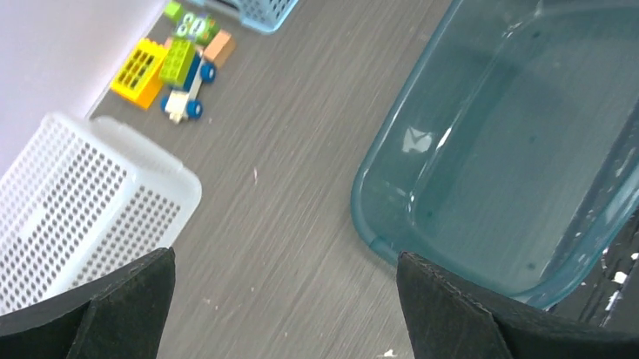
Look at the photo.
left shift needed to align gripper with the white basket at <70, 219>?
yep
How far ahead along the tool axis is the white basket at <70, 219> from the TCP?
8.6 inches
